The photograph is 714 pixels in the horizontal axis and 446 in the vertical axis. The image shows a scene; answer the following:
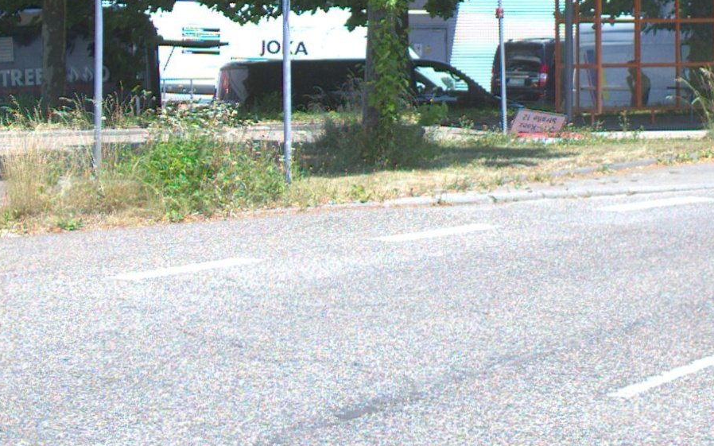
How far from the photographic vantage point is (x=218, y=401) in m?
11.5

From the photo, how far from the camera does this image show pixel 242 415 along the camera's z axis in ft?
36.6

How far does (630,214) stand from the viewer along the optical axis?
70.0 ft

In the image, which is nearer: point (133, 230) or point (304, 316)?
point (304, 316)

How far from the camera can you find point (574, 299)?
15743 mm

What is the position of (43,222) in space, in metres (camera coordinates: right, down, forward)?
(-2.40, 0.00, 20.76)

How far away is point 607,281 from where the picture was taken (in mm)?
16723

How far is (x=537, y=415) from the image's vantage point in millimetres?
11373

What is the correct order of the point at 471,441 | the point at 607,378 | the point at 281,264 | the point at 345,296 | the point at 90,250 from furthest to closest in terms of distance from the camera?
the point at 90,250 > the point at 281,264 > the point at 345,296 > the point at 607,378 > the point at 471,441

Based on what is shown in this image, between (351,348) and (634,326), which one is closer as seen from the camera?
(351,348)

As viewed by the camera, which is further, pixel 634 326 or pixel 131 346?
pixel 634 326

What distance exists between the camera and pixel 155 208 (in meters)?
20.9

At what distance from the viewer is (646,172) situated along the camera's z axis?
26.1 metres

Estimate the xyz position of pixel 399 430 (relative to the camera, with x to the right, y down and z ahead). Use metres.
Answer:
(0.17, 0.83, 11.04)

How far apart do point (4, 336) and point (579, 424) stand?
3.80m

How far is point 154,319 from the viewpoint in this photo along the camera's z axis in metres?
14.6

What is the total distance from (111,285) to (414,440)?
5944 mm

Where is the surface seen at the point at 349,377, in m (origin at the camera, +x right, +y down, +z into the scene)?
(-0.04, 0.69, 12.28)

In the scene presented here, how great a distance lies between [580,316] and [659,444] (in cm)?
431

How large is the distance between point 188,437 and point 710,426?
2.17m

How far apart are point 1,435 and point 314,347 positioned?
321cm

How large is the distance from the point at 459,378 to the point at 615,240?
7.17 meters

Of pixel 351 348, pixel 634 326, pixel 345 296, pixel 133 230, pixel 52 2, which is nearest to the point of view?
pixel 351 348
